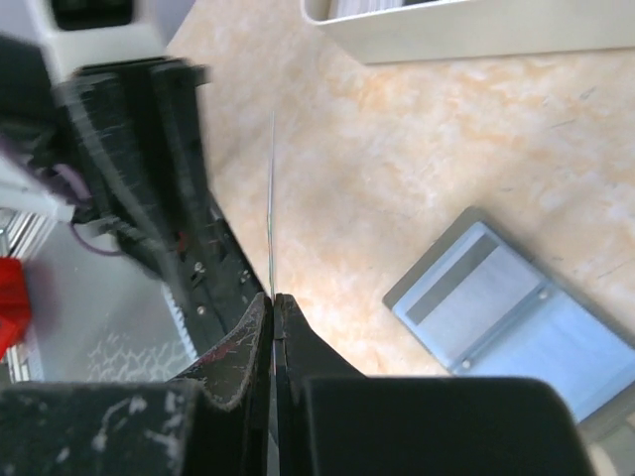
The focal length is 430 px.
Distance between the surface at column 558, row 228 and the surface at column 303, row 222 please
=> 8.7 inches.
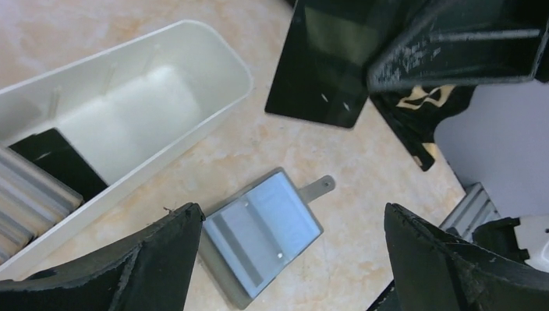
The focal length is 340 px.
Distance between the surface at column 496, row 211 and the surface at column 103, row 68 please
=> 32.5 inches.
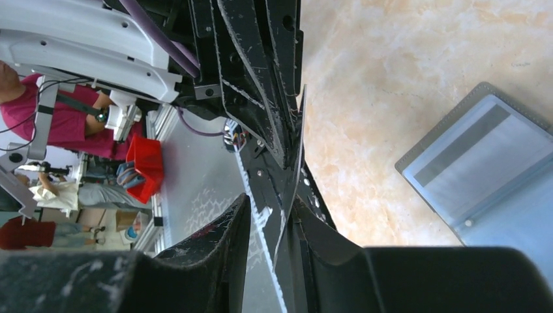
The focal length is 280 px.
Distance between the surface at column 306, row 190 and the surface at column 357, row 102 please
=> 5.2 inches.
